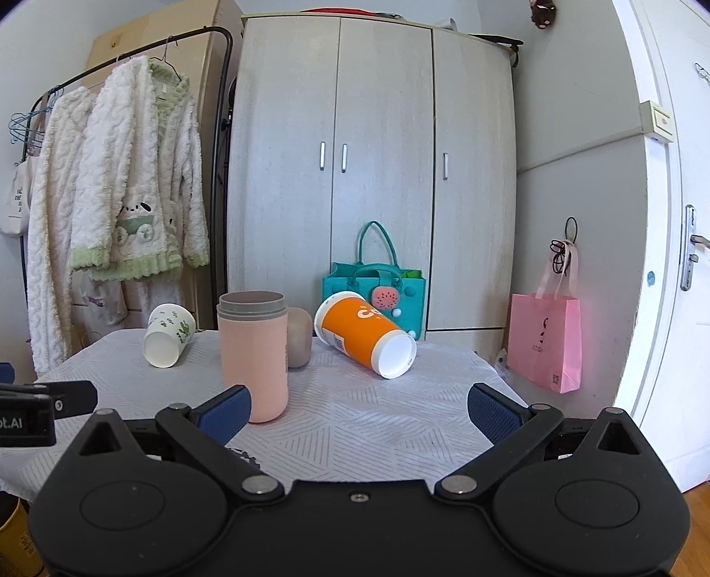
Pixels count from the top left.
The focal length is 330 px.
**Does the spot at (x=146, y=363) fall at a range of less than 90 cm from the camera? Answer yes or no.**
Yes

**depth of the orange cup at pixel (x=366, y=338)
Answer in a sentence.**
Looking through the camera, the orange cup at pixel (x=366, y=338) is about 40.1 cm away.

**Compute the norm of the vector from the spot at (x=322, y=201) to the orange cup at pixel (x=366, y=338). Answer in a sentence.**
As the crow flies, the spot at (x=322, y=201) to the orange cup at pixel (x=366, y=338) is 77.5 cm.

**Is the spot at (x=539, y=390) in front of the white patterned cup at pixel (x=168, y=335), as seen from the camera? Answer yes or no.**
No

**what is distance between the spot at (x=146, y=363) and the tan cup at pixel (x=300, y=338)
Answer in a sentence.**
The 3D distance between the spot at (x=146, y=363) and the tan cup at pixel (x=300, y=338) comes to 21.6 cm.

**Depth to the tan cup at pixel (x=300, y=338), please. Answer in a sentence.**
Seen from the camera, the tan cup at pixel (x=300, y=338) lies at a depth of 39.1 cm.

